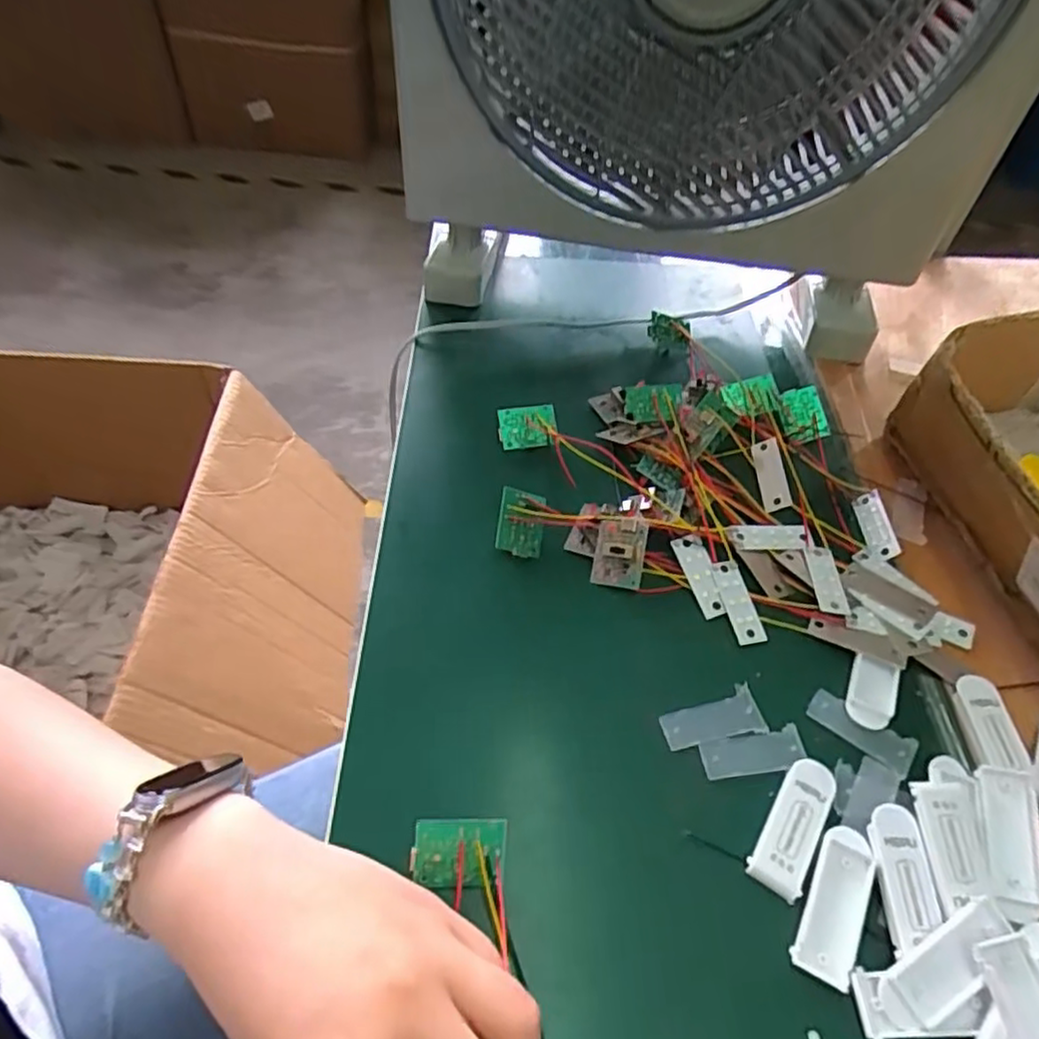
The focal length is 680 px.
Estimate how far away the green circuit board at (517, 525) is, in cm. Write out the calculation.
Edges: (526, 491), (515, 558)
Actual size ~ 3.6 cm
Size in the image = sqrt((526 - 515)**2 + (558 - 491)**2) = 68 px
Depth = focal length * actual size / size in the image = 680 * 3.6 / 68 = 36.0 cm
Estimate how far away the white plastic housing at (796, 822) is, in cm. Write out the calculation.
Edges: (823, 764), (766, 888)
Actual size ~ 5.7 cm
Size in the image = sqrt((823 - 766)**2 + (888 - 764)**2) = 136 px
Depth = focal length * actual size / size in the image = 680 * 5.7 / 136 = 28.5 cm
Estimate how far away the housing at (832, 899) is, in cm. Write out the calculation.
Edges: (853, 829), (817, 978)
Actual size ~ 6.0 cm
Size in the image = sqrt((853 - 817)**2 + (978 - 829)**2) = 153 px
Depth = focal length * actual size / size in the image = 680 * 6.0 / 153 = 26.7 cm
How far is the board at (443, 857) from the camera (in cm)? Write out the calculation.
Edges: (409, 855), (504, 855)
Actual size ~ 3.7 cm
Size in the image = 504 - 409 = 95 px
Depth = focal length * actual size / size in the image = 680 * 3.7 / 95 = 26.5 cm
